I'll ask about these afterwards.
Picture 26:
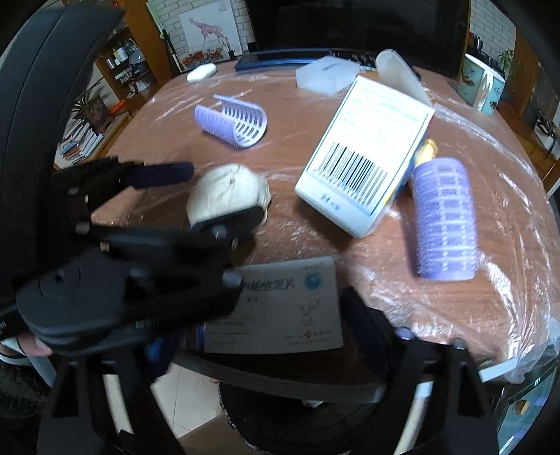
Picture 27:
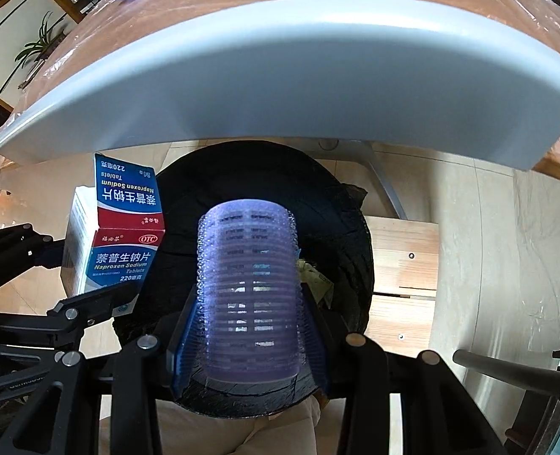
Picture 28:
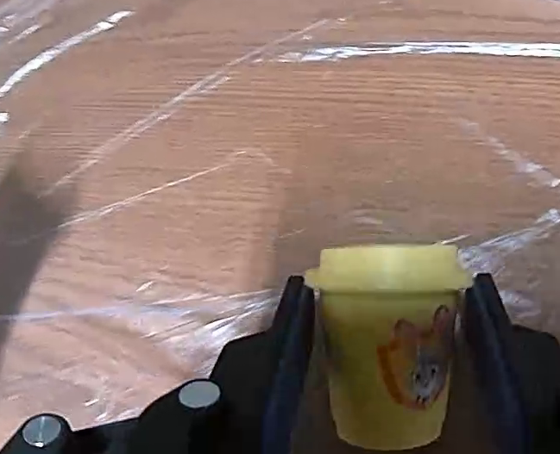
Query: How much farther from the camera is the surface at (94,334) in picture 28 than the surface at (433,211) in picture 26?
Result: 68 millimetres
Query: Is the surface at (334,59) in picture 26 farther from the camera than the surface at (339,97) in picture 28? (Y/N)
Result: Y
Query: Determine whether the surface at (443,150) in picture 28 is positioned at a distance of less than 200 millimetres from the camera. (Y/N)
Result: Y
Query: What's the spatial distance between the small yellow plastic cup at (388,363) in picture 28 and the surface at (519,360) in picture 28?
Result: about 28 millimetres
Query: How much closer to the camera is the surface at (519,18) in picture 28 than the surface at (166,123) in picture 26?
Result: 68 millimetres
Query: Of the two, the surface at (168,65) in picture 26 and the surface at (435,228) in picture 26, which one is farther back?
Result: the surface at (168,65) in picture 26
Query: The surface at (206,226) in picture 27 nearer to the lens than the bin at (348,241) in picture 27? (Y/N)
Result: Y
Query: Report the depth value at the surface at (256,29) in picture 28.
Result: about 215 millimetres
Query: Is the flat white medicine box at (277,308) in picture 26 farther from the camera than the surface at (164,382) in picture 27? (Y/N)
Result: Y
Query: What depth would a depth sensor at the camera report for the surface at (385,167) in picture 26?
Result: about 85 millimetres
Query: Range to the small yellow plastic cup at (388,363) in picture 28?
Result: about 104 millimetres
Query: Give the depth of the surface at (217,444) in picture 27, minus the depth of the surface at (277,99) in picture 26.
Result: 60 millimetres
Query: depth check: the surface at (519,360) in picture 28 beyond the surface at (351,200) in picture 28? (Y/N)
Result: N
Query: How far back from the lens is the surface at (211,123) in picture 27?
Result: about 68 millimetres
